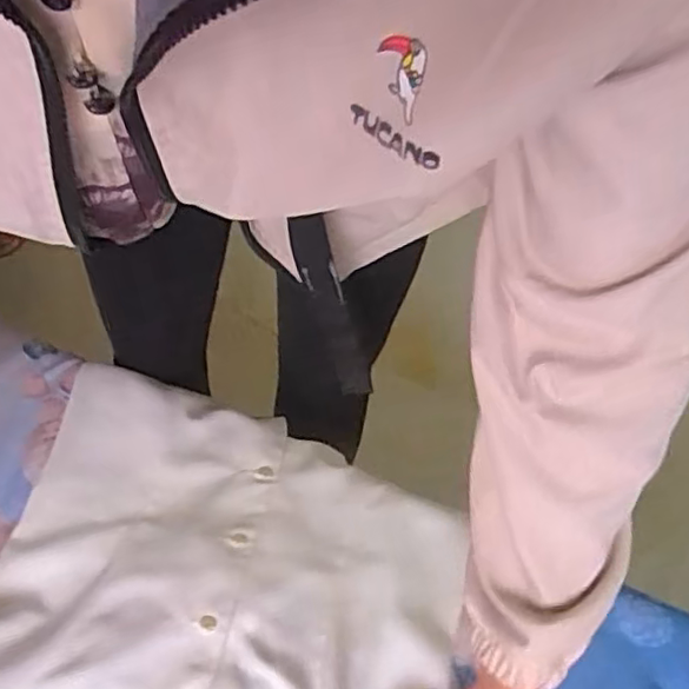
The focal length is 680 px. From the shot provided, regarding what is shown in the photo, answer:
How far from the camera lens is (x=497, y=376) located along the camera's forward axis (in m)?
0.371

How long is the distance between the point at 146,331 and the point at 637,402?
51.6 centimetres

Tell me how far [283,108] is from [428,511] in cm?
46.0

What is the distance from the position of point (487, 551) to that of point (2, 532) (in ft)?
1.486

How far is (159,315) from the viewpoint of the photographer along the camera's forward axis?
2.375ft

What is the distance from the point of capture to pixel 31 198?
12.38 inches

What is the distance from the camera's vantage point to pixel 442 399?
1.179 m

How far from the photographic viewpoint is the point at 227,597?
0.543 m

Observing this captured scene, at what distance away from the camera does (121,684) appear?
19.21 inches

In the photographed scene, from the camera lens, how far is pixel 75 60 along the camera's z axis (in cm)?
25.8

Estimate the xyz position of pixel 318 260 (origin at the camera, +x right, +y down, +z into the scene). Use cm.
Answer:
(-2.3, -5.4, 54.0)

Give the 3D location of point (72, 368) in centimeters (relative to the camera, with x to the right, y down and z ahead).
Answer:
(-29.8, 3.2, 72.6)

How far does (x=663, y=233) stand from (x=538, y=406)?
0.111 m

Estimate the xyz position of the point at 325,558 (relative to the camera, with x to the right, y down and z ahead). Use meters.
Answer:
(-0.019, 0.201, 0.597)

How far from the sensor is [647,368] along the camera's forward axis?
13.58 inches

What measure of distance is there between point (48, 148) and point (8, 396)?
1.622 feet

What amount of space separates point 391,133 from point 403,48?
2.7 cm

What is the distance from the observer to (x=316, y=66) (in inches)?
10.51
